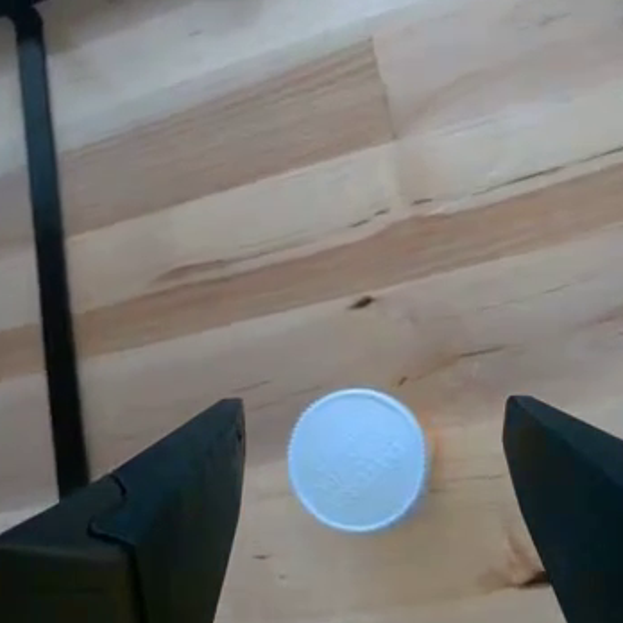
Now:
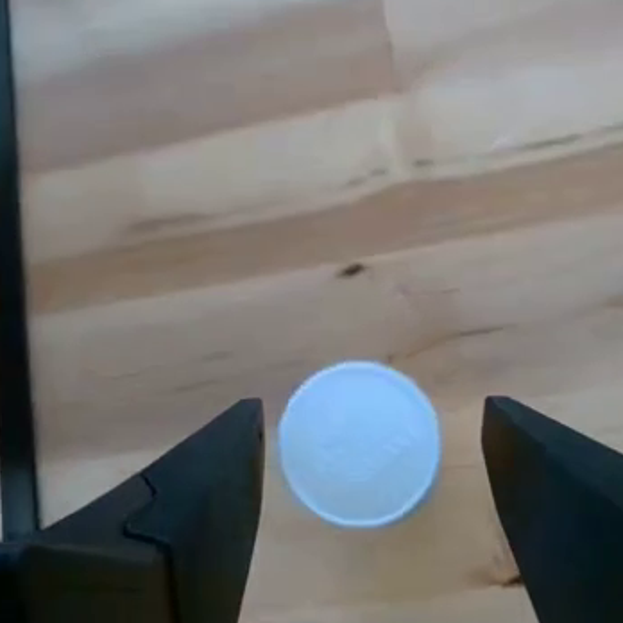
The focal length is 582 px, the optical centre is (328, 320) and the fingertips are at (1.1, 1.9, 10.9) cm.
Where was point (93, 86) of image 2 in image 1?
[124, 152]
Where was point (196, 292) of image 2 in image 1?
[222, 330]
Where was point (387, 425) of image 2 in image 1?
[379, 443]
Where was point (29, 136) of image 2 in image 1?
[71, 201]
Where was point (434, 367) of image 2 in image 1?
[442, 387]
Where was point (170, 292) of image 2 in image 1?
[200, 332]
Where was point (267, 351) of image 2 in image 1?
[288, 381]
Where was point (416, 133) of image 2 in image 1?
[414, 174]
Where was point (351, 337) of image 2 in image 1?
[363, 364]
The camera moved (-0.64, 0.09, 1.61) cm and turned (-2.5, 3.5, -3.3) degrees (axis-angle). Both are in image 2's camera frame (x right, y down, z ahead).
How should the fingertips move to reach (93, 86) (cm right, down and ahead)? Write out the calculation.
Match in image 1: (124, 152)
Lens distortion: small
Corrected for the turn = (124, 152) rotated by (2.5, -3.5, 3.3) degrees = (91, 107)
Disparity in y = 107 - 86 = 21 px
Pixels from centre = 107 - 320 = -213 px
Depth = (focal length * move down - pixels from centre * move ahead) / disparity = (582 * 0.09 - (-213) * 1.61) / 21 = (52.38 - (-342.93)) / 21 = 395.31 / 21 = 18.8 cm
Right of the camera = (x - centre x) * depth / focal length = (93 - 328) * 18.8 / 582 = -7.6 cm
Down from the camera = (y - centre y) * depth / focal length = (86 - 320) * 18.8 / 582 = -7.6 cm
Offset = (right, down, depth) - fingertips = (-7.6, -7.6, 18.8) - (1.1, 1.9, 10.9) = (-8.7, -9.5, 7.9) cm
Between the fingers? no
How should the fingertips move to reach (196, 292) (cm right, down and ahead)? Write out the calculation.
Match in image 1: (222, 330)
Lens distortion: small, but the parallax is too slight for a reliable depth
Depth ~ 17.1 cm
Right of the camera = (x - centre x) * depth / focal length = (196 - 328) * 17.1 / 582 = -3.9 cm
Down from the camera = (y - centre y) * depth / focal length = (292 - 320) * 17.1 / 582 = -0.8 cm
Offset = (right, down, depth) - fingertips = (-3.9, -0.8, 17.1) - (1.1, 1.9, 10.9) = (-5.0, -2.7, 6.2) cm
Between the fingers? no
